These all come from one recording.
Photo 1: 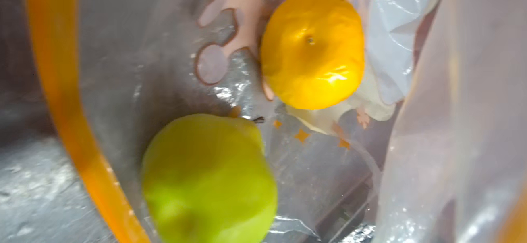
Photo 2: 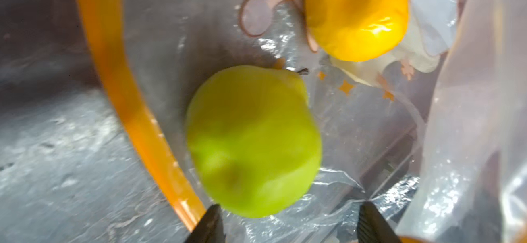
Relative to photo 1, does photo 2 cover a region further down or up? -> down
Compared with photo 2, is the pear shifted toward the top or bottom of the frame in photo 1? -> bottom
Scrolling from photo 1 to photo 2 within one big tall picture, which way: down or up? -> down
